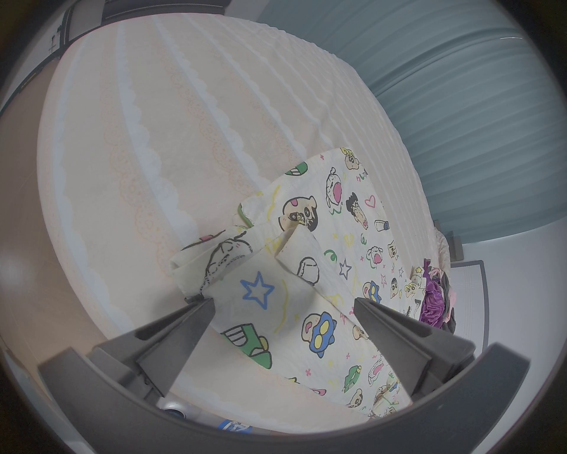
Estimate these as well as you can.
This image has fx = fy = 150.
1. how far past the spot at (201, 224) is the spot at (294, 126), depth-wise
82 mm
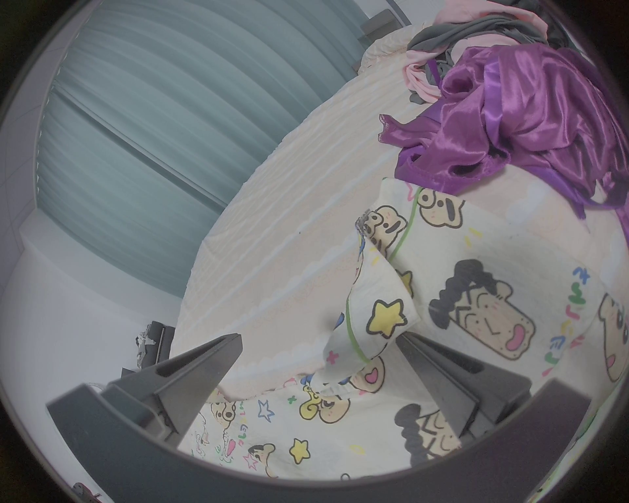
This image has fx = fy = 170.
2. how far past the spot at (370, 358) is the spot at (319, 353), depth-wise
44 mm
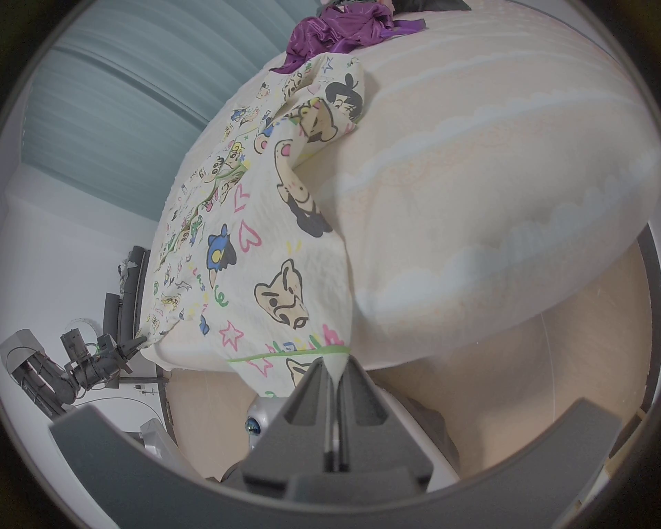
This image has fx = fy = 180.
3. how far past the spot at (435, 267) is the spot at (305, 226), depth-wise
23 mm
